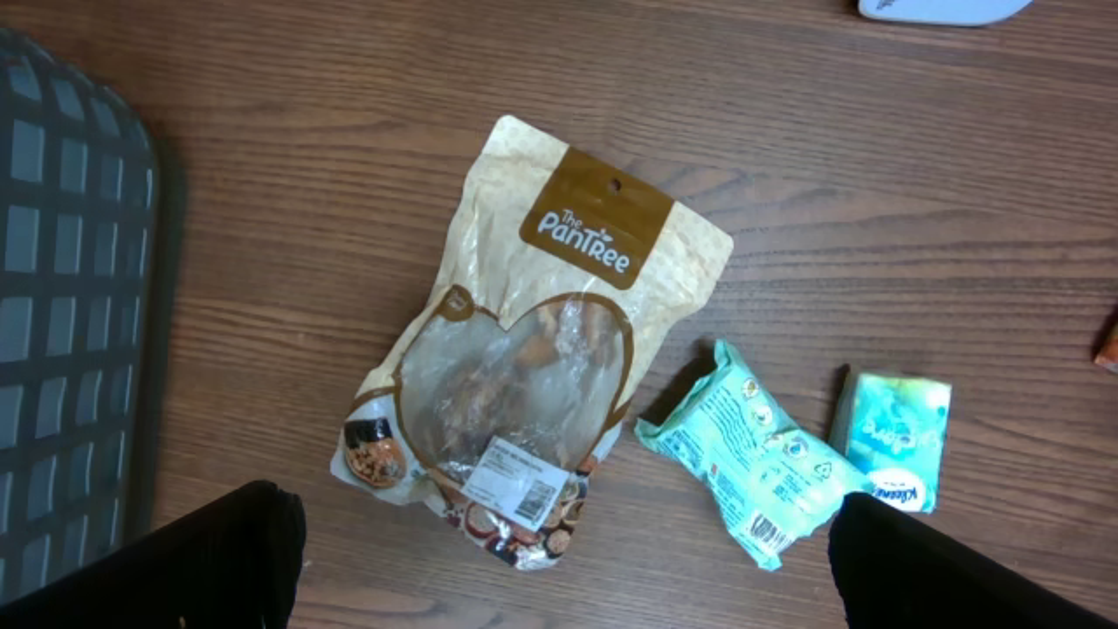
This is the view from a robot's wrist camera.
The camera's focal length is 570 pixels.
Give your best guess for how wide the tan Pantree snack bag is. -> about 129 millimetres
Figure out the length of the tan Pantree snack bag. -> about 217 millimetres
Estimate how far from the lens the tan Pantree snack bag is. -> about 305 millimetres
